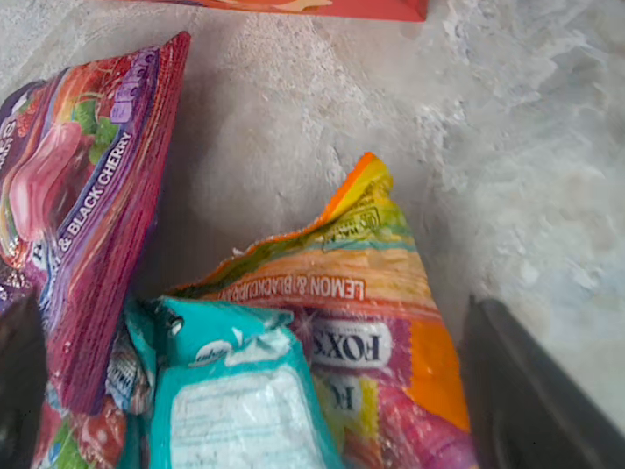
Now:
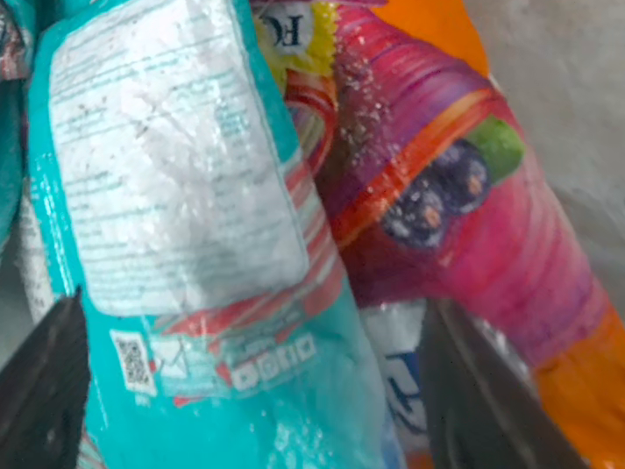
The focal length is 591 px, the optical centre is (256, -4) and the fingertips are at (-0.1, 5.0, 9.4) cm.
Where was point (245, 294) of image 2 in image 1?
out of view
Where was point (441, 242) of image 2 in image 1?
out of view
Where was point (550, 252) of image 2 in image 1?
out of view
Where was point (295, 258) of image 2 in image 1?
out of view
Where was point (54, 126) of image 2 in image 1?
[174, 465]
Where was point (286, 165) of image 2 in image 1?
out of view
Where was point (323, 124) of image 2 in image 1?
out of view
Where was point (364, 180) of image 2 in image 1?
out of view
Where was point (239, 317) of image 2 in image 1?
out of view
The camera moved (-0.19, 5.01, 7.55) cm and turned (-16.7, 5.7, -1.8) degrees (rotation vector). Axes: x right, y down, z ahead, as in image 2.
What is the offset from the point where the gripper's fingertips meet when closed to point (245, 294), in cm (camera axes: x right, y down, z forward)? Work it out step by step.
Match in image 1: out of view, so can't triangulate
Estimated depth ≈ 10.9 cm
Right of the camera ≈ -0.2 cm
Down from the camera ≈ 5.2 cm
Offset = (right, down, depth) - fingertips = (-0.2, 5.2, 10.9) - (-0.1, 5.0, 9.4) = (-0.1, 0.2, 1.5) cm
Would the fingertips close on that exact spot? maybe
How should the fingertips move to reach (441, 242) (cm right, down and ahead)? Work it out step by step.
Match in image 1: out of view, so can't triangulate
Estimated depth ≈ 11.3 cm
Right of the camera ≈ 3.6 cm
Down from the camera ≈ 4.4 cm
Offset = (right, down, depth) - fingertips = (3.6, 4.4, 11.3) - (-0.1, 5.0, 9.4) = (3.7, -0.6, 1.9) cm
Would the fingertips close on that exact spot? no
